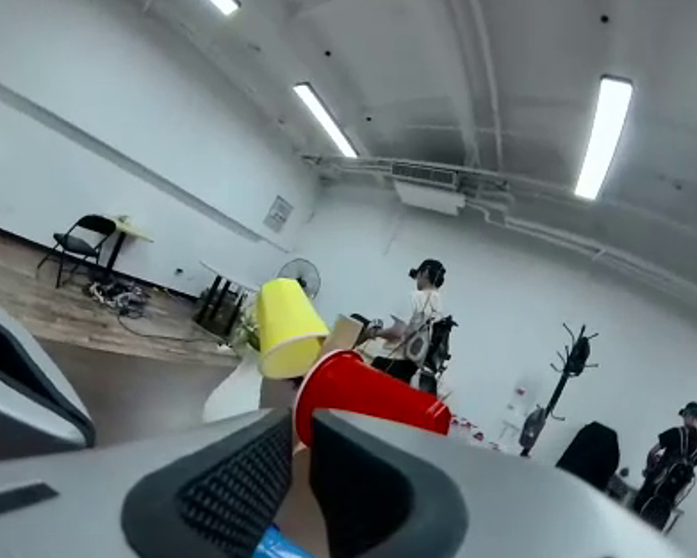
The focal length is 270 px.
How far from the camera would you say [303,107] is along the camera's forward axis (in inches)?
128.19

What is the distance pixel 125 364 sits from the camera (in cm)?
45.3

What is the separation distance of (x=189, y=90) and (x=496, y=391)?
5.043 meters

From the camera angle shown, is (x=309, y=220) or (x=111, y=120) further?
(x=309, y=220)

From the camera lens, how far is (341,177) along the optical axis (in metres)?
4.785

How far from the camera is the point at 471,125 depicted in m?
2.455

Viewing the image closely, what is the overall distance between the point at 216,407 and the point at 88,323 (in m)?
2.184

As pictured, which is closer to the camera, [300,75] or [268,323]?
[268,323]

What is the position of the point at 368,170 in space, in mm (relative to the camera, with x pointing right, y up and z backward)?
(310, 1571, -3766)

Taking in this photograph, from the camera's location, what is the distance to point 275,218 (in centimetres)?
431.7

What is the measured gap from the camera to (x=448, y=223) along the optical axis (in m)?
3.690

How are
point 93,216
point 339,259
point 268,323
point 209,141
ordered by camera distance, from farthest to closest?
point 339,259
point 209,141
point 93,216
point 268,323

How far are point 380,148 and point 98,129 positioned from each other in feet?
11.907

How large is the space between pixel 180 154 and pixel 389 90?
2622mm

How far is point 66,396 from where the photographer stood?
3.27 inches

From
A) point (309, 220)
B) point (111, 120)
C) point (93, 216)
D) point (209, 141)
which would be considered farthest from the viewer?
point (309, 220)

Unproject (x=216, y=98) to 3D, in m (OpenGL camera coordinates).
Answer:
(-1.654, 2.381, -2.846)

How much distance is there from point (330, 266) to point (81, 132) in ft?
12.525

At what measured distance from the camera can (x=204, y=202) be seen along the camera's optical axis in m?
3.284

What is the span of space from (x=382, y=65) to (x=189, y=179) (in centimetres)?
267.3

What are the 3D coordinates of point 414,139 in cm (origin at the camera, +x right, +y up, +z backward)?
(89.2, 178.8, -327.0)

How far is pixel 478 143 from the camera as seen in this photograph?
286.8 centimetres
